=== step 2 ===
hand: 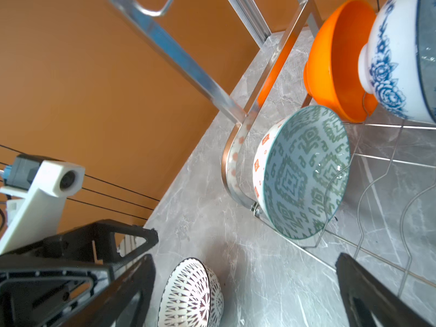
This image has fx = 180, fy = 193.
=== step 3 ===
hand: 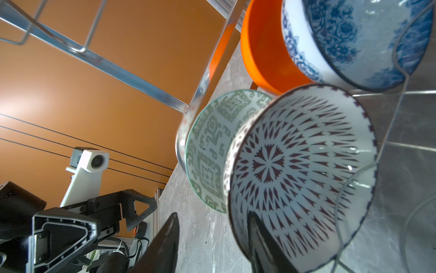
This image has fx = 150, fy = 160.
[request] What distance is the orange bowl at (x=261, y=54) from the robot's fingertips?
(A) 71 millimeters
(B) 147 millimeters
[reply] B
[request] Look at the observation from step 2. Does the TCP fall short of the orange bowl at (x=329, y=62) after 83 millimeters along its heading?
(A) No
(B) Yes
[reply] B
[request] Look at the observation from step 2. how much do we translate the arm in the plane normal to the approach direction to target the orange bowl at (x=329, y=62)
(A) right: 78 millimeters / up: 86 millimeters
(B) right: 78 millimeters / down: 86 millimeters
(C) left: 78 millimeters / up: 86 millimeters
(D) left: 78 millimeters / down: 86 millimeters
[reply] A
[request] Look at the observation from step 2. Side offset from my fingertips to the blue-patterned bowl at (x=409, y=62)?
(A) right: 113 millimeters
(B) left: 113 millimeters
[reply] A
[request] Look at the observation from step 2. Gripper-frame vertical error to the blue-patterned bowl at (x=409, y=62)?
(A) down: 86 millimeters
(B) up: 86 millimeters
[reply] B
